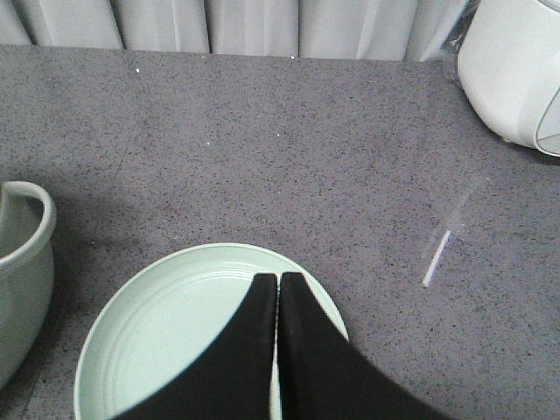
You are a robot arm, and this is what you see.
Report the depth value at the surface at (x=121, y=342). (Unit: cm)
Around 34.0 cm.

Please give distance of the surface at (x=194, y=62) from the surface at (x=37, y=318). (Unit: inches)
Around 16.2 in.

